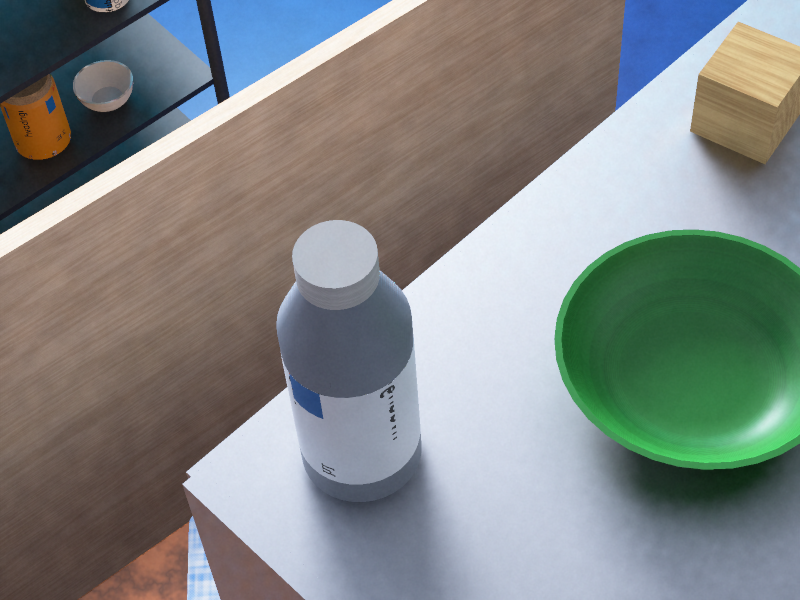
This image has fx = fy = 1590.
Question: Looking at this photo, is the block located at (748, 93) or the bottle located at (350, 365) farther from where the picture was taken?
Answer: block

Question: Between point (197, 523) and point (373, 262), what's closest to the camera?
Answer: point (373, 262)

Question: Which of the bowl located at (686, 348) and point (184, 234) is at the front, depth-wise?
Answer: bowl located at (686, 348)

